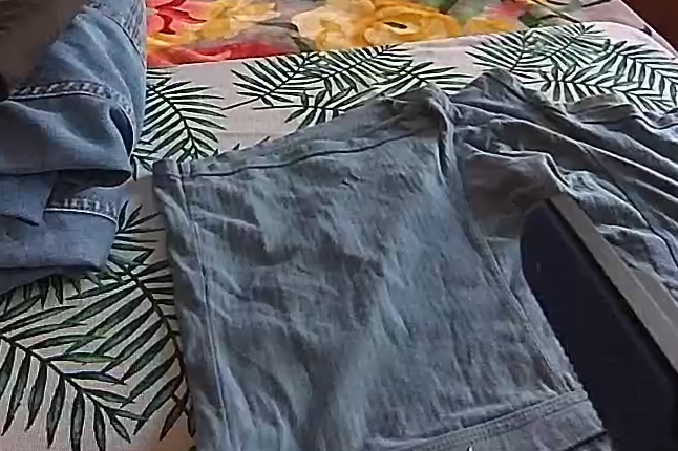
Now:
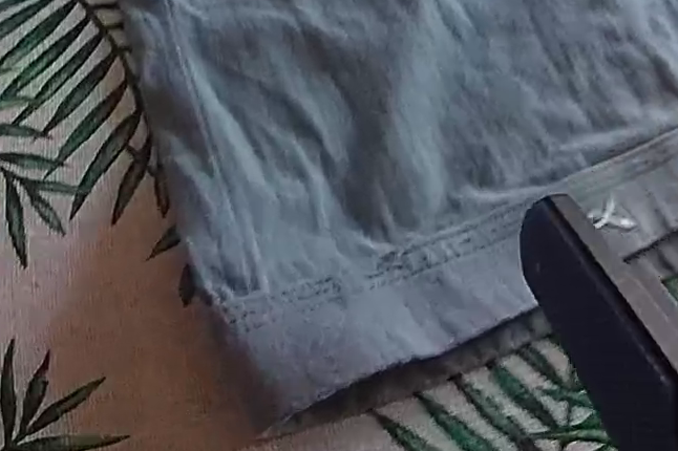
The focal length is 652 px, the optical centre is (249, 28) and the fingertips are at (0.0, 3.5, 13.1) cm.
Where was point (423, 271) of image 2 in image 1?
out of view
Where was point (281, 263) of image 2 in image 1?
out of view
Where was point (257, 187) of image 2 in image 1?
[247, 427]
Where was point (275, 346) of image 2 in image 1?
out of view
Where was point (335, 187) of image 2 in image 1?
[294, 431]
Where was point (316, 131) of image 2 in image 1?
[288, 399]
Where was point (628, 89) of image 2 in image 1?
[508, 377]
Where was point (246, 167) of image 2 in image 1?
[242, 416]
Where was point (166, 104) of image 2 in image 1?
[199, 373]
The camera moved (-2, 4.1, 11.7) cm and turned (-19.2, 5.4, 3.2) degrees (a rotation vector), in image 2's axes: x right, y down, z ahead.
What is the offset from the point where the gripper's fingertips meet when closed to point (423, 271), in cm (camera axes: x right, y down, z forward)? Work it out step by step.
In image 1: out of view, so can't triangulate
Estimated depth ≈ 13.8 cm
Right of the camera ≈ 4.0 cm
Down from the camera ≈ 5.5 cm
From the fingertips = (right, down, depth) - fingertips = (4.0, 5.5, 13.8) - (0.0, 3.5, 13.1) = (4.0, 2.0, 0.7) cm
Between the fingers? no
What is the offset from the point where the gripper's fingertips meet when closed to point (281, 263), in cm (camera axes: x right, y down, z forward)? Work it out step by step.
In image 1: out of view, so can't triangulate
Estimated depth ≈ 13.8 cm
Right of the camera ≈ 0.7 cm
Down from the camera ≈ 5.2 cm
From the fingertips = (right, down, depth) - fingertips = (0.7, 5.2, 13.8) - (0.0, 3.5, 13.1) = (0.7, 1.7, 0.7) cm
Between the fingers? no
